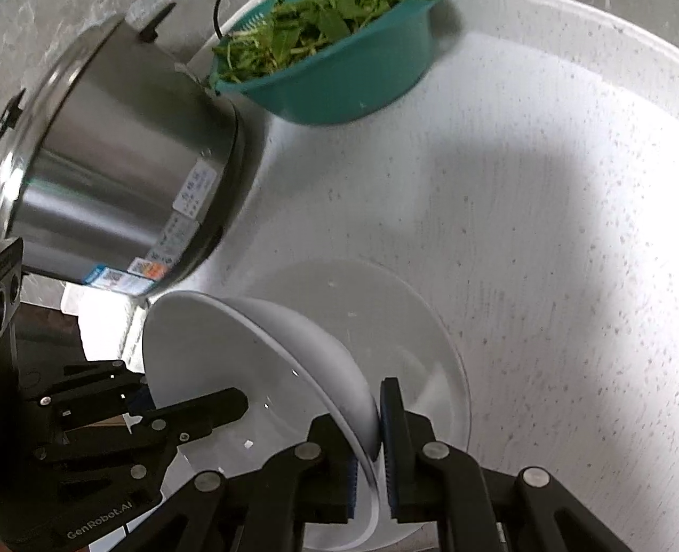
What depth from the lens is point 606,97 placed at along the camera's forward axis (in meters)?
0.156

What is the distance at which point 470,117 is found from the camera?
0.680 feet

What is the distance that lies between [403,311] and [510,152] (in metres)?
0.132

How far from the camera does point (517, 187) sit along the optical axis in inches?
7.11

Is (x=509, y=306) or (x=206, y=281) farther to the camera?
(x=206, y=281)

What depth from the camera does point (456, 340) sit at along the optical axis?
0.176 m

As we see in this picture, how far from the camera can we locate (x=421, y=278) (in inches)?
7.73

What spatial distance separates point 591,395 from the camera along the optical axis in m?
0.129

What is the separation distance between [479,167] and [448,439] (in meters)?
0.175

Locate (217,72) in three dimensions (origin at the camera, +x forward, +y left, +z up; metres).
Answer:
(0.229, 0.110, 0.180)

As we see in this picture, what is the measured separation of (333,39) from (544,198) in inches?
7.69

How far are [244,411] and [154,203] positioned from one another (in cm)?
16.7

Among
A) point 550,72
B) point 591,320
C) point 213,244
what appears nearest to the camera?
point 591,320

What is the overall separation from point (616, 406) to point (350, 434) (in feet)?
0.519

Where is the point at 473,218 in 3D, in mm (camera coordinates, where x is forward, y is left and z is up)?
(190, -84, 37)

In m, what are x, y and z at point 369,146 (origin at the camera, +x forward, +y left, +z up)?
(0.241, -0.022, 0.103)

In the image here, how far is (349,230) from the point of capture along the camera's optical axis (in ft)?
0.751

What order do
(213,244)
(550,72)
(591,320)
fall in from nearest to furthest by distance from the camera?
(591,320) → (550,72) → (213,244)

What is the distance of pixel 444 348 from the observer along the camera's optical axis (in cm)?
17.9

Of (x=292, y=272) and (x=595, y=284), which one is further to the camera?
(x=292, y=272)

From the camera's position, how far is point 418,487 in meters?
0.061

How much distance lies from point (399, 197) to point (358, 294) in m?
0.073
